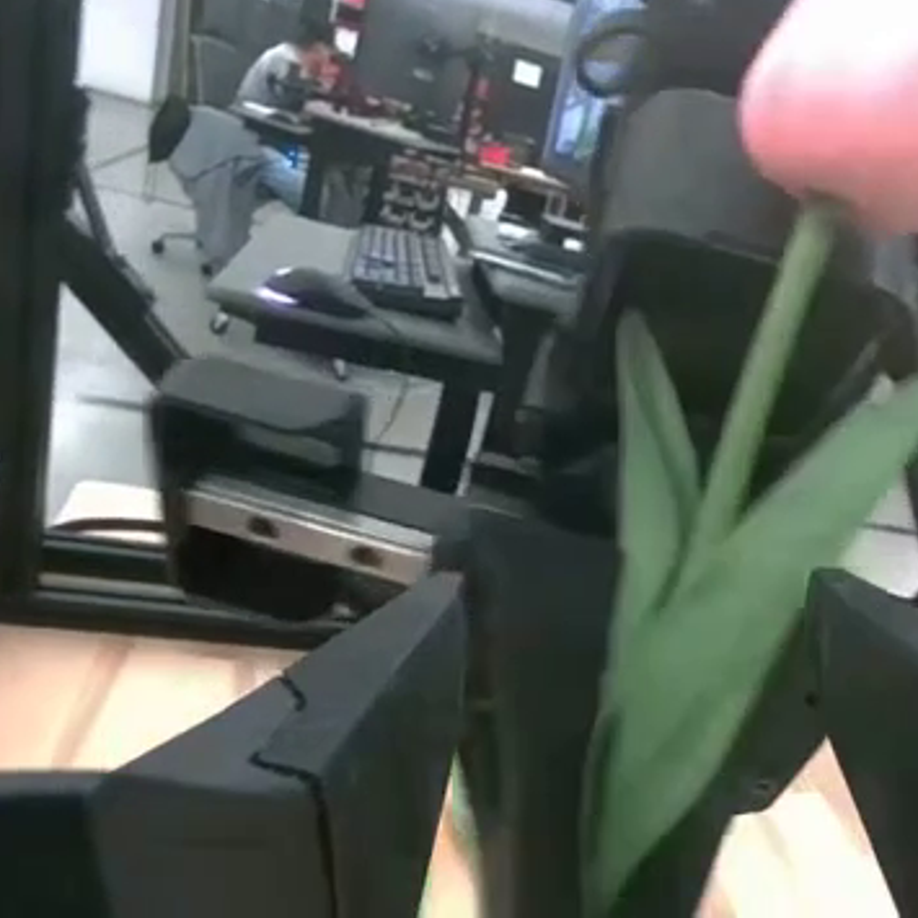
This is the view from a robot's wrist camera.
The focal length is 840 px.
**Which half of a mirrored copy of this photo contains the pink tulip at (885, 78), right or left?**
Left.

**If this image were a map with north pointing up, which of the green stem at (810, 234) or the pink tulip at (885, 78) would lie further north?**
The pink tulip.

